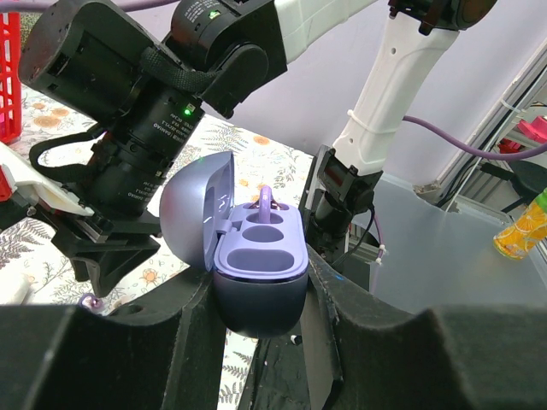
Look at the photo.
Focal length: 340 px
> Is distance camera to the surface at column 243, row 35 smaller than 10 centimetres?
no
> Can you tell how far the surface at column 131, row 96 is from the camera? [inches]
8.6 inches
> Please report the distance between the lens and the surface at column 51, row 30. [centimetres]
18.5 centimetres
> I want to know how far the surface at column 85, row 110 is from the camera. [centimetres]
21.2 centimetres
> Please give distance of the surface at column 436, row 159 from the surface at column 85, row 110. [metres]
0.744 metres
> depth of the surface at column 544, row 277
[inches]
26.4 inches
